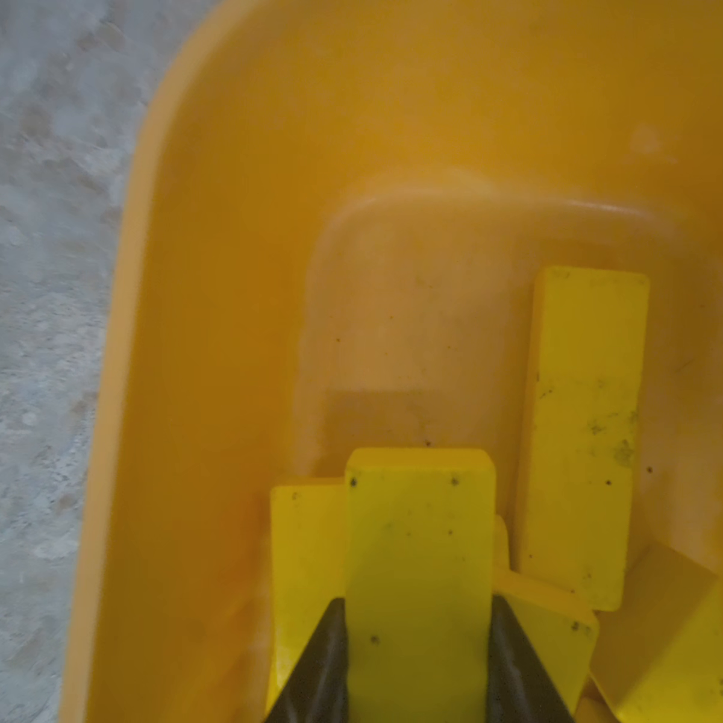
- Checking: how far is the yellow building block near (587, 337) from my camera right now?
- 11.6 centimeters
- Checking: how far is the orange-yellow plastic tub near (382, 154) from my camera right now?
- 12.0 centimeters
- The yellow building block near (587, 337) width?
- 3.1 centimeters
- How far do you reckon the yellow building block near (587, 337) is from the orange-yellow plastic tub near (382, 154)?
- 7.8 centimeters
